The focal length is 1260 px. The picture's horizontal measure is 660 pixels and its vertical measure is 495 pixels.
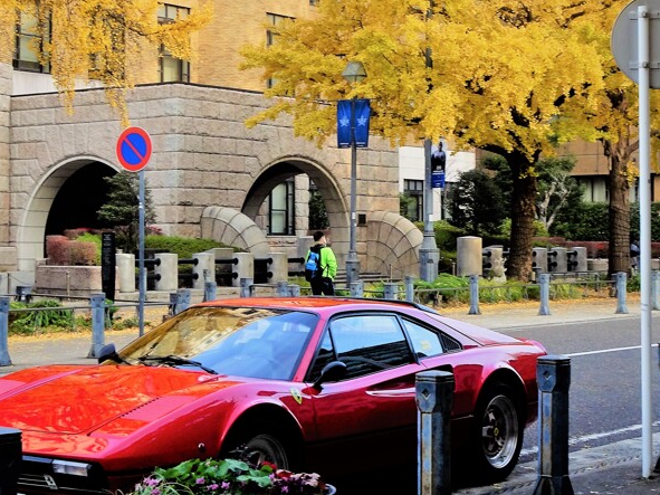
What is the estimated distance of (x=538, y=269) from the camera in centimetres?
4112

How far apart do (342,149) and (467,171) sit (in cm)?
1606

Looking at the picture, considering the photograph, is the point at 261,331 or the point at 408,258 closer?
the point at 261,331

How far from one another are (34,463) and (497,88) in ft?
71.9

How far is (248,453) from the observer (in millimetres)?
7011

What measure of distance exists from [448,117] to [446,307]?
13.4 feet

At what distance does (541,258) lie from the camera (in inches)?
1629

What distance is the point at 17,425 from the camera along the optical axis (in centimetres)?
674

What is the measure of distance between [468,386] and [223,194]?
2460cm

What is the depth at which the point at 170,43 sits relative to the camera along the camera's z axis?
2205 cm

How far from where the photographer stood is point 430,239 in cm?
2792

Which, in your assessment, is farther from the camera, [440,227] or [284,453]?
[440,227]

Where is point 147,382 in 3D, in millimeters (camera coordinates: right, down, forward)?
(-1045, 775, 7302)

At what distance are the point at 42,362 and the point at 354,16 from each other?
560 inches

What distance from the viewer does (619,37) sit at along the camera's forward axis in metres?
8.98

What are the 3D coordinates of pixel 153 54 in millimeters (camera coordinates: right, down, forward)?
(-5479, -5998, 39116)

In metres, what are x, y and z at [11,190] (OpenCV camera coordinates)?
(-8.84, -1.58, 35.13)

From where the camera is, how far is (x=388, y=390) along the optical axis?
8.23m

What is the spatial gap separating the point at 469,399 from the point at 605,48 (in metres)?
22.1

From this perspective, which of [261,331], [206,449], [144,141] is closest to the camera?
[206,449]

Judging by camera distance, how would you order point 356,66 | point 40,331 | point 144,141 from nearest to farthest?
point 144,141 → point 40,331 → point 356,66

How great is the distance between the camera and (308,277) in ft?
77.9

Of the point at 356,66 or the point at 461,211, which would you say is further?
the point at 461,211
